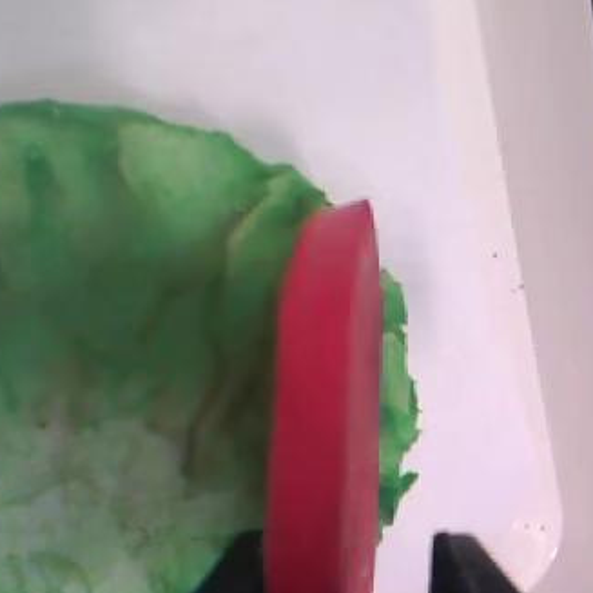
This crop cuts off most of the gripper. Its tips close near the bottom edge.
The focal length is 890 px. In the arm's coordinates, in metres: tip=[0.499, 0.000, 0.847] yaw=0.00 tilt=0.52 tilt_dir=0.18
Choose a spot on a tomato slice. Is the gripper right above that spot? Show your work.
Tomato slice: pixel (323, 514)
Spot straight below the gripper: (231, 458)
Offset right in the image ≈ -0.017 m, after correcting for the viewing angle (in raw pixels, the point is right of the landing spot)
Offset up in the image ≈ 0.021 m, after correcting for the viewing angle (in raw pixels, the point is below the landing spot)
Image right, in the arm's axes = (cos(yaw), sin(yaw)) = (cos(0.00), sin(0.00)) = (1.000, 0.000)
Image up, in the arm's axes = (-sin(yaw), cos(yaw)) = (0.000, 1.000)
Move = offset right * image right + offset up * image up = -0.017 * (1.000, 0.000) + 0.021 * (0.000, 1.000) = (-0.017, 0.021) m
Goal = tip + move = (0.499, 0.000) + (-0.017, 0.021) = (0.482, 0.021) m
Length of the move = sqrt((-0.017)^2 + 0.021^2) = 0.027 m
Lined up (within 0.02 m)? 0.027 >= 0.02, so no
